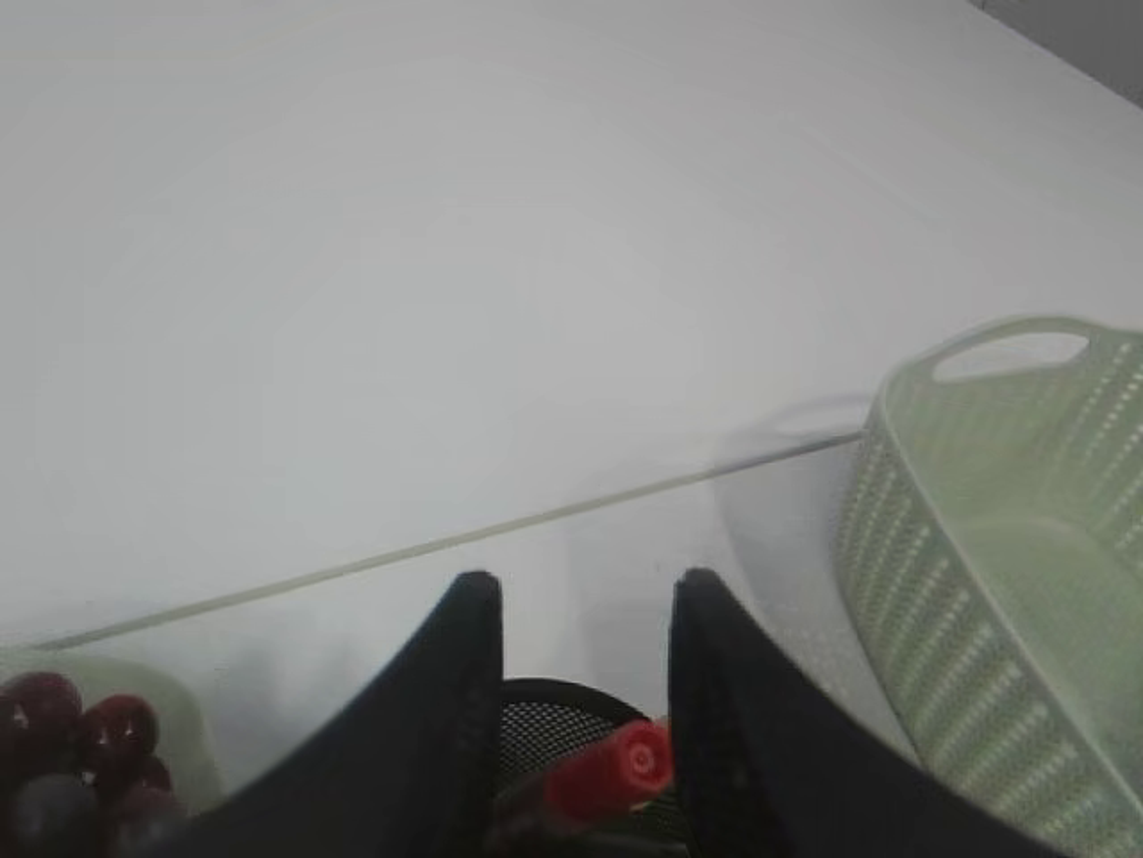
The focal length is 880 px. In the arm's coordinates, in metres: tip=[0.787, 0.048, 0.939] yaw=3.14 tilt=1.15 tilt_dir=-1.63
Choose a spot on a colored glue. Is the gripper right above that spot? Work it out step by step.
Colored glue: at (608, 774)
Going straight down, the gripper lands at: (539, 828)
Gap right in the picture ≈ 0.010 m
Gap up in the picture ≈ 0.002 m
Picture right, in the arm's axes = (cos(yaw), sin(yaw)) = (cos(3.14), sin(3.14)) = (-1.000, 0.002)
Picture up, in the arm's axes = (-sin(yaw), cos(yaw)) = (-0.002, -1.000)
Move = gap right × picture right + gap up × picture up = 0.010 × (-1.000, 0.002) + 0.002 × (-0.002, -1.000) = (-0.010, -0.002) m
New position = tip + move = (0.787, 0.048) + (-0.010, -0.002) = (0.777, 0.046) m
Length of the move = √((-0.010)² + (-0.002)²) = 0.010 m
Lined up (within 0.02 m)? 0.010 < 0.02, so yes
